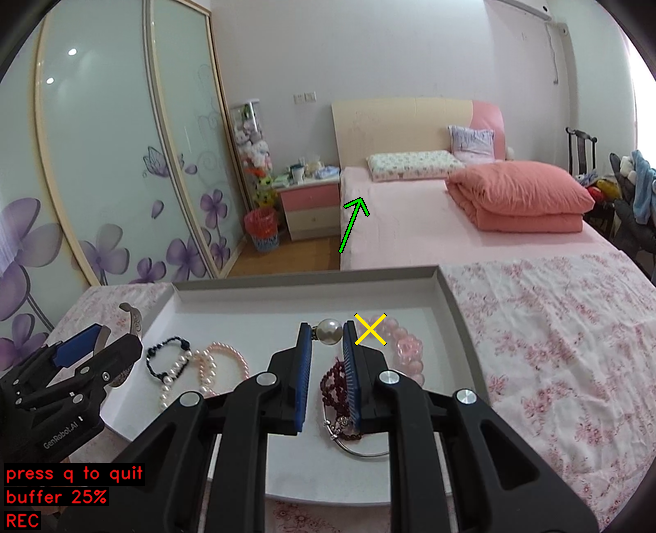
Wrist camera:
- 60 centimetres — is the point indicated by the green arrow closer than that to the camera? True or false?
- False
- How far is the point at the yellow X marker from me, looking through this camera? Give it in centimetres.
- The point at the yellow X marker lies at roughly 21.9 centimetres from the camera.
